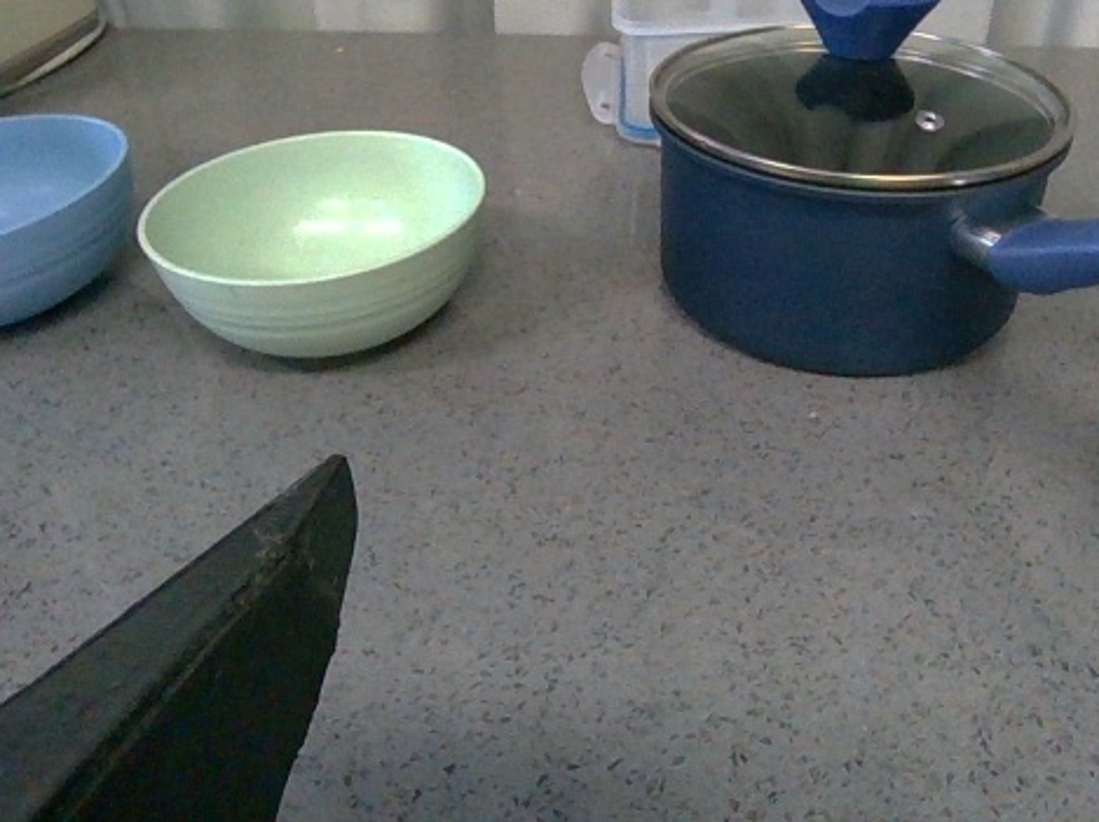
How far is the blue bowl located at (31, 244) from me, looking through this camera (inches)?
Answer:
14.2 inches
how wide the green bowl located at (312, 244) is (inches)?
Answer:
5.0 inches
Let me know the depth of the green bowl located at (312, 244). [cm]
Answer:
43.2 centimetres
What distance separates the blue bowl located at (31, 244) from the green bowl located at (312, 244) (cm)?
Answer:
11.1 centimetres
